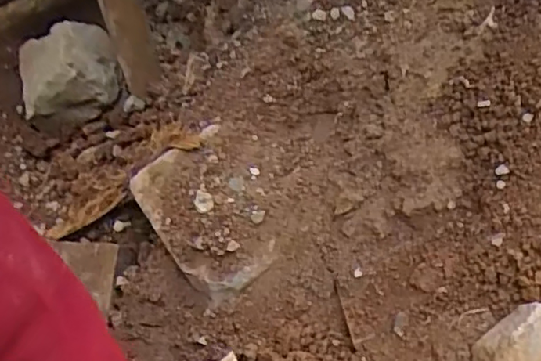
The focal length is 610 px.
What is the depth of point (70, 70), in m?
0.998
